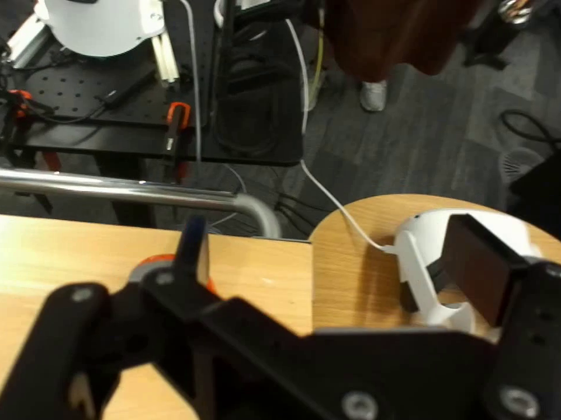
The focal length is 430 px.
Which is nearest the camera out of point 210,348 and point 207,119?

point 210,348

Given 20 cm, is point 436,373 nearer the camera than that?

yes

Point 549,370 or point 283,102: which one is farther away from the camera?

point 283,102

Distance of point 283,102 relative to point 210,348?

roughly 63.6 cm

